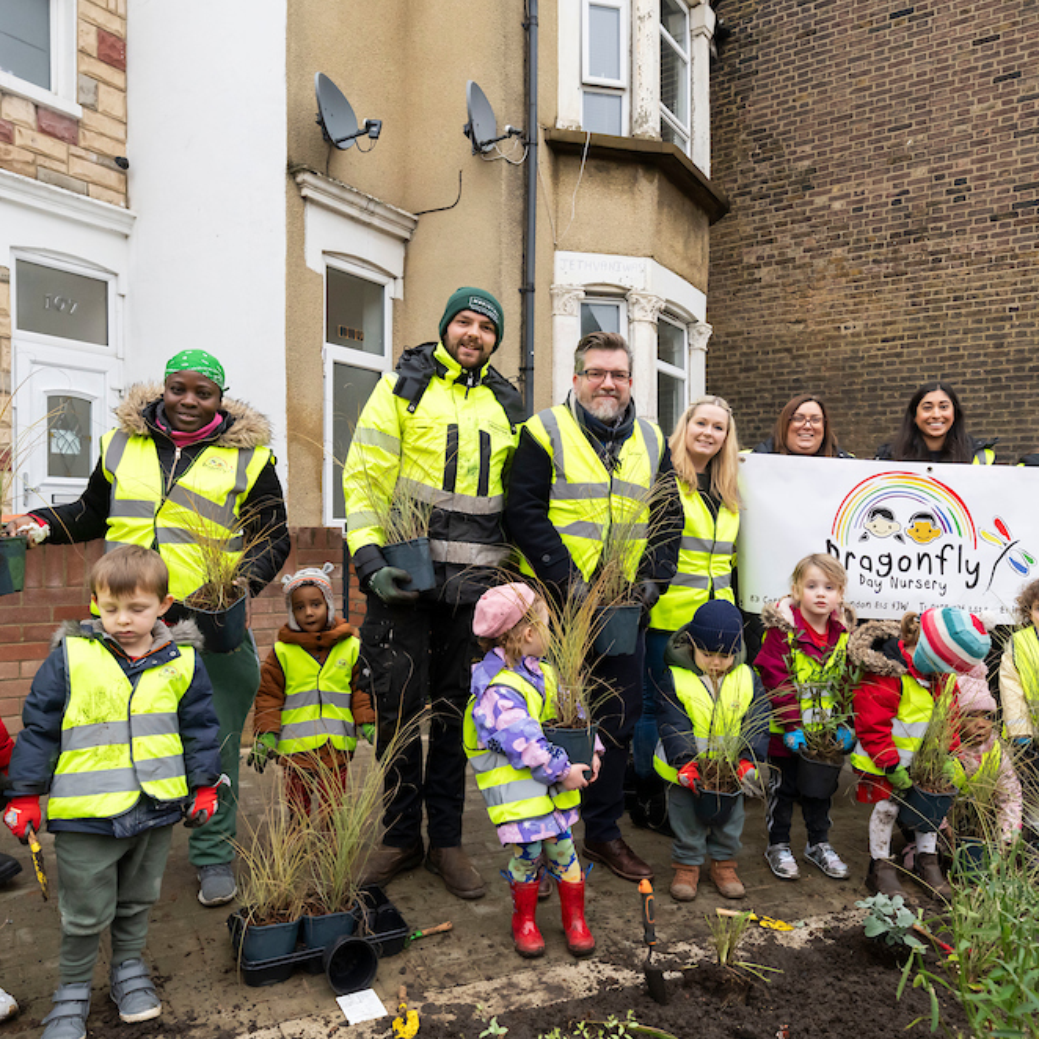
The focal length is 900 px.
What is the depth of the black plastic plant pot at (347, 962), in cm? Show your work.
Opposite edges: (350, 935), (350, 993)
True size ~ 18.2 cm
Size in the image = 993 - 935 = 58 px
Distance = focal length * true size / size in the image = 900 * 18.2 / 58 = 282.4 cm
